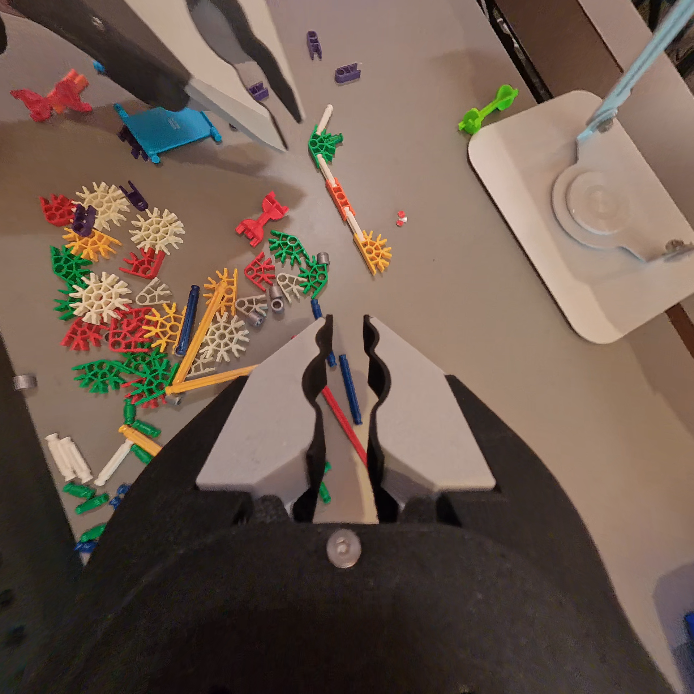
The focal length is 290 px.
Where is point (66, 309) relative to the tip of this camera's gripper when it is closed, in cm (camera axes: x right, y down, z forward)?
(-20.6, -1.2, 6.1)

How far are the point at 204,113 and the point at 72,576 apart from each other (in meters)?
0.35

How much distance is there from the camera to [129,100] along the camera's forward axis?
0.797ft

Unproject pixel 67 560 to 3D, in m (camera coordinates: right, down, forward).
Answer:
(-0.176, 0.134, 0.183)

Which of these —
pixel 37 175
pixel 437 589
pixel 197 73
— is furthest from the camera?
pixel 37 175

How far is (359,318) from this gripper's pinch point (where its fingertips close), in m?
0.09

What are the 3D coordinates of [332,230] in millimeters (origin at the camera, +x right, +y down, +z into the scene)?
(-12, -99, 246)

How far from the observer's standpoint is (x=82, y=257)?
21.5cm

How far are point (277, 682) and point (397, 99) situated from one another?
14.43 inches

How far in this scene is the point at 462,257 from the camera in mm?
255

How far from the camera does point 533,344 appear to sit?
0.815 ft

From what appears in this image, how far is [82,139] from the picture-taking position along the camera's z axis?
23.5cm

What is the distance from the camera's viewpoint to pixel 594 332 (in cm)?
25.2

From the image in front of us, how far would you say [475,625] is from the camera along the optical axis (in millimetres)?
41

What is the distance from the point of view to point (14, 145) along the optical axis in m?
0.23

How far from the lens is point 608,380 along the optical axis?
0.25 metres

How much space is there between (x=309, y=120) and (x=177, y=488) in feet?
1.00

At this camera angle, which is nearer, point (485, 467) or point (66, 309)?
point (485, 467)

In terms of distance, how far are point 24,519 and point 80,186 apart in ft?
0.78

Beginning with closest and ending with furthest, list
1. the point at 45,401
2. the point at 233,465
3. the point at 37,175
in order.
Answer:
the point at 233,465 → the point at 45,401 → the point at 37,175

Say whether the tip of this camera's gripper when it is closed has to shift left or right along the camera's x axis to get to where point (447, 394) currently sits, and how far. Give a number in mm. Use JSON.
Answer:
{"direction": "right", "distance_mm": 30}

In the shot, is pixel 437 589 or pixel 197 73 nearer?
pixel 437 589

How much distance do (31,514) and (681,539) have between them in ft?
1.54

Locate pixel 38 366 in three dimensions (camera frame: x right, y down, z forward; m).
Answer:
(-0.218, 0.014, 0.206)

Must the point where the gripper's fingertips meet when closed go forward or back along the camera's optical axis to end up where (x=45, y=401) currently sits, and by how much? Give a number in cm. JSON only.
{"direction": "forward", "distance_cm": 5.0}

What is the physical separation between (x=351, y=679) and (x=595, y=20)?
0.55 metres
